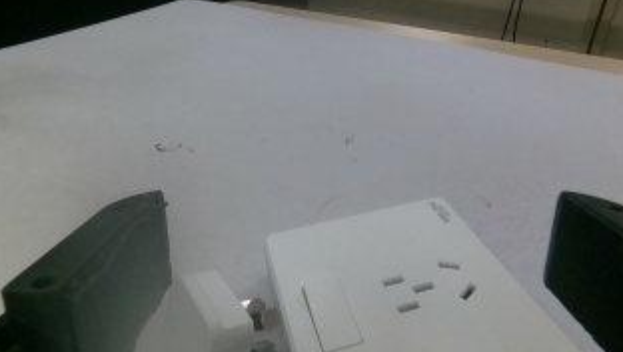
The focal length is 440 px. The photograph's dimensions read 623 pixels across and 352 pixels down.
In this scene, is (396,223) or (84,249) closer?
(84,249)

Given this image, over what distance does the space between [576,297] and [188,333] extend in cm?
11.5

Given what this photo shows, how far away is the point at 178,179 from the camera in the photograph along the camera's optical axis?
26.8 centimetres

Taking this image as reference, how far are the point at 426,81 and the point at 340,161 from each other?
0.15 m

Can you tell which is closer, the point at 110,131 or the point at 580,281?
the point at 580,281

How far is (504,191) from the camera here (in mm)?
242

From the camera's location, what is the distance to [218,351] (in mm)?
135

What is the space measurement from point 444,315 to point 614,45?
1.47 metres

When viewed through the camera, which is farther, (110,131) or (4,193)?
(110,131)

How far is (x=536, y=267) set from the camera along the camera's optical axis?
0.20m

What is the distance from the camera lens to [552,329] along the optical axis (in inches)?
5.48

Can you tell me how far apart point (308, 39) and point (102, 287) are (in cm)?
45.3

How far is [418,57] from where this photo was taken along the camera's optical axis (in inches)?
16.71

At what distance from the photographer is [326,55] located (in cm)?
44.3

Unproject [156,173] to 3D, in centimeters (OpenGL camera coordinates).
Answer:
(-9.8, 0.2, -27.5)

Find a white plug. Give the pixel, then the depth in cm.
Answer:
[212,337], 13.4 cm

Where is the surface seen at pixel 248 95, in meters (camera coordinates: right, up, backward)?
(-0.053, 0.068, -0.368)

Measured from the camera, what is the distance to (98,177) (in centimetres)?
27.4
